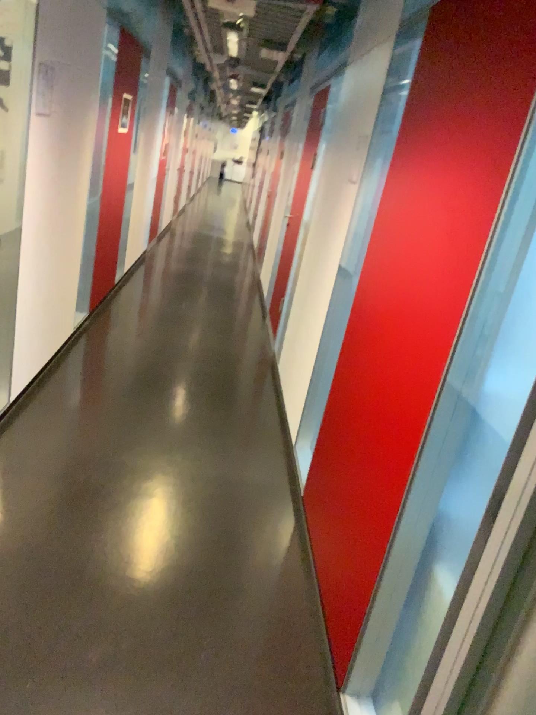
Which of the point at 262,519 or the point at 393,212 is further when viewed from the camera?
the point at 262,519

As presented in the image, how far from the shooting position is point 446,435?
149 cm

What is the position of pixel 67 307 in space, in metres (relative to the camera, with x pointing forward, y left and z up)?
(4.05, 1.38, 0.29)

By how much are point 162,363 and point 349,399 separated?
2294 millimetres

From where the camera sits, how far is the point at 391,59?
2.54m

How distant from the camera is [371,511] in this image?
1.76 meters

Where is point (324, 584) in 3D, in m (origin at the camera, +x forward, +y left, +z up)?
(2.09, -0.20, -0.83)

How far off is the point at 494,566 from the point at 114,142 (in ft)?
14.8

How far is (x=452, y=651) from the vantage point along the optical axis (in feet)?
2.99

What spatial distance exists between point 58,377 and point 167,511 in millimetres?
1454

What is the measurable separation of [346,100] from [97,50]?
169 cm

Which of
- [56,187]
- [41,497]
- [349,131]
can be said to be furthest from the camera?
[56,187]

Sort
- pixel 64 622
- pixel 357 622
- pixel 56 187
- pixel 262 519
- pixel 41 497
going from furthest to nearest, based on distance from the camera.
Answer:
1. pixel 56 187
2. pixel 262 519
3. pixel 41 497
4. pixel 64 622
5. pixel 357 622

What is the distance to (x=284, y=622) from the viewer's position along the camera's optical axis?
2.09 meters

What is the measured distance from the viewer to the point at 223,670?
6.10 ft

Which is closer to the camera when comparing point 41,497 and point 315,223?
point 41,497

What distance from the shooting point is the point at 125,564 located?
2221mm

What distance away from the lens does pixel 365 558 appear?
1770 millimetres

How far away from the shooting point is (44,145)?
9.63 feet

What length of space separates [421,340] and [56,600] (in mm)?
1474

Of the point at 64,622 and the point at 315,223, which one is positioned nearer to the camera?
the point at 64,622

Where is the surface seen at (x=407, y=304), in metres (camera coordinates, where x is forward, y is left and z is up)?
(1.75, -0.42, 0.13)

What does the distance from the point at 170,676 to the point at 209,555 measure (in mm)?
595
